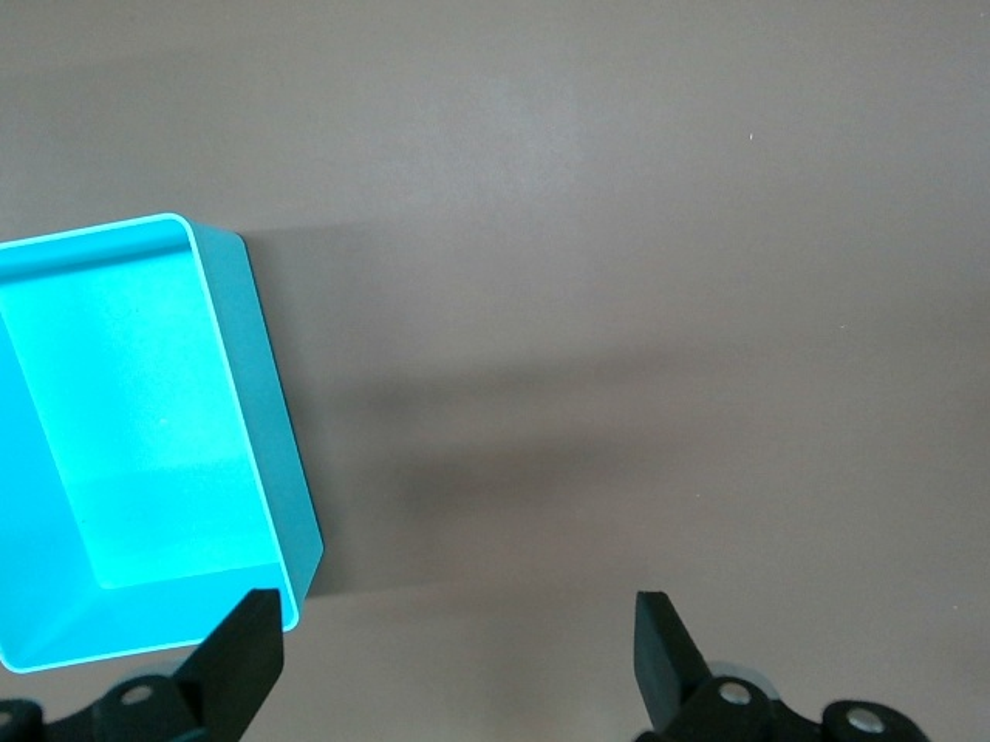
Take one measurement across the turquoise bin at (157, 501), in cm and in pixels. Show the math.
Real size ≈ 32.5 cm
Edge pixels: (100, 225), (168, 646)
Size in the image = √((168 - 100)² + (646 - 225)²) = 426 px
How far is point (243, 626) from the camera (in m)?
0.129
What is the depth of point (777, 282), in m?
0.504
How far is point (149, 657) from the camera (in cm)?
58.3
